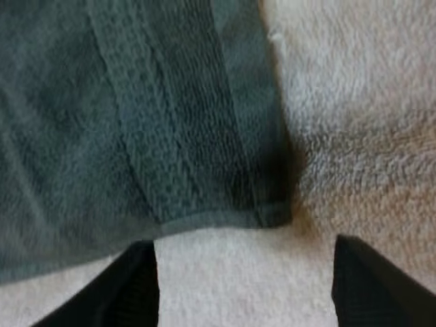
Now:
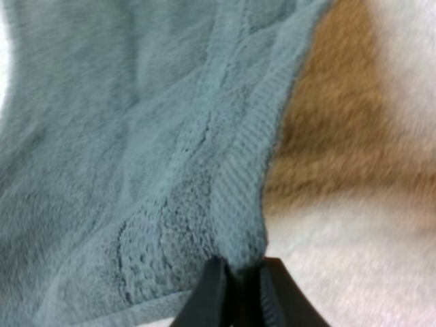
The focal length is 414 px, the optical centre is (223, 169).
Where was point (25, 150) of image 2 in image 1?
out of view
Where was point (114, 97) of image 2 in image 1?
out of view
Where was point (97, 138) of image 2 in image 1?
out of view
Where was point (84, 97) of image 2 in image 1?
out of view
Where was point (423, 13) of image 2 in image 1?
out of view
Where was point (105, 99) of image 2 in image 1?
out of view
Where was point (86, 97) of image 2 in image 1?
out of view
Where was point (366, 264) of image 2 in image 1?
[296, 284]
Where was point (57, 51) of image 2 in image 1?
out of view
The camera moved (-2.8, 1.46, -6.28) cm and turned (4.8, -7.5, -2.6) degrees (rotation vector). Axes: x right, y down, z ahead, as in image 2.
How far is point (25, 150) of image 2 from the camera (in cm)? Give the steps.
In image 1: out of view, so can't triangulate
Depth by eye ≈ 33.0 cm
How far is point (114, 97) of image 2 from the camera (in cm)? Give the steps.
In image 1: out of view, so can't triangulate
Depth by eye ≈ 29.8 cm
